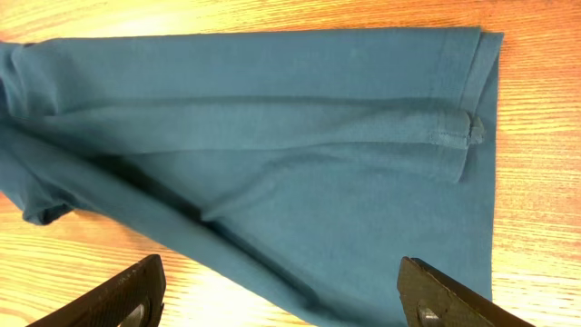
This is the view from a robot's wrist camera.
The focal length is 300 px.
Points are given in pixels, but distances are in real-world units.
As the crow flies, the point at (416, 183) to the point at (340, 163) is 0.07 meters.
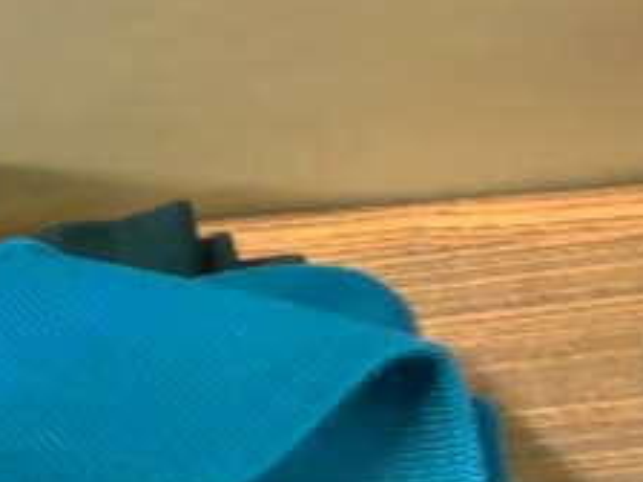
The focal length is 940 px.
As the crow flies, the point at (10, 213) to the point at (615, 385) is 0.19 meters.
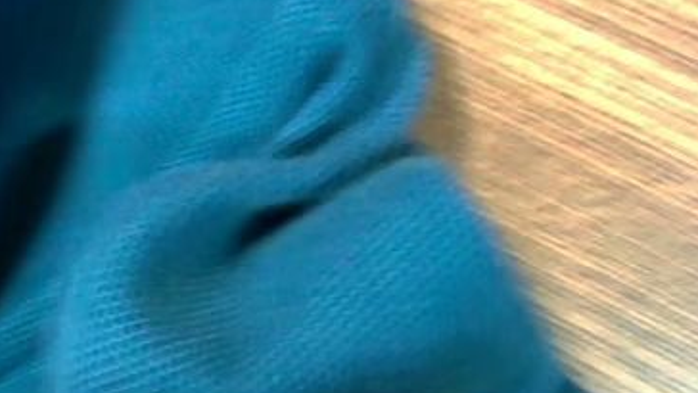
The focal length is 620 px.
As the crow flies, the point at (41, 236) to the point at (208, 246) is 0.03 meters.
